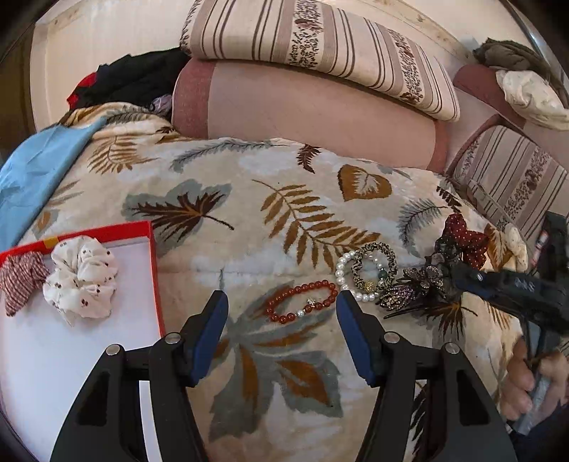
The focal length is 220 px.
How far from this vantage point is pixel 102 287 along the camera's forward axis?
134 mm

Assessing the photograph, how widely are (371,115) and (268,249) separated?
43.9cm

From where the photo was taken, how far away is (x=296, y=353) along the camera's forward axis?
0.17m

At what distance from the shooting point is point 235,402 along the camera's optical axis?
0.427ft

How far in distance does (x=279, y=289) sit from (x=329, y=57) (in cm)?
43.8

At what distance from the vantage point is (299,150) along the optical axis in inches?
17.19

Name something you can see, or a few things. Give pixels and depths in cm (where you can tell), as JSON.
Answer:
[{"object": "jewelled flower clip", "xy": [414, 288], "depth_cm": 22.1}, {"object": "pearl bracelet", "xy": [347, 275]}, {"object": "white scrunchie", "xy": [82, 275]}, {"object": "red checked scrunchie", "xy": [21, 279]}, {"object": "leopard-print hair tie", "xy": [375, 265]}, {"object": "leaf-print blanket", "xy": [249, 213], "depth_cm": 26.8}]

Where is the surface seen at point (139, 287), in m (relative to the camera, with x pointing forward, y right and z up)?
(0.168, -0.133, -0.046)

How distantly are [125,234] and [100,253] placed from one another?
0.137 feet

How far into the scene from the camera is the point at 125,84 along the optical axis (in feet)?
1.20

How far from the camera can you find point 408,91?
36.3 cm

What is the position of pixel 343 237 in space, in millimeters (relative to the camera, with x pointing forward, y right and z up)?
(274, 78, 1)

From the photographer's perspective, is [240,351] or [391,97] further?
[391,97]

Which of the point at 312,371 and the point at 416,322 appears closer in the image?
the point at 312,371

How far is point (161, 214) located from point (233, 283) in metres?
0.13

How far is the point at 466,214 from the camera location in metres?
0.41

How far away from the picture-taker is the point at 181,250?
21.0 centimetres

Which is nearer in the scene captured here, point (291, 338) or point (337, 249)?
point (291, 338)
